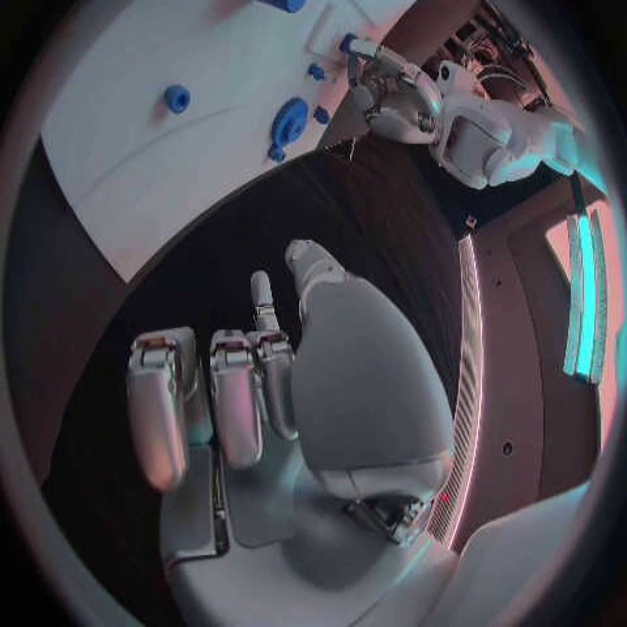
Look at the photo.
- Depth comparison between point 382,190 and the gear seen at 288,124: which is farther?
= point 382,190
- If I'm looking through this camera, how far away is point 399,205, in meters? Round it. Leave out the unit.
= 1.21
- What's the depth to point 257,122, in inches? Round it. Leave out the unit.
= 6
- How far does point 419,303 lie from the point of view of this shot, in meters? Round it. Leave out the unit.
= 1.04
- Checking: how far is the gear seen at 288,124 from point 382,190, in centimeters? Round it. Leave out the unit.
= 124
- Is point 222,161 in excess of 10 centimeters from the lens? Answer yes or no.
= yes
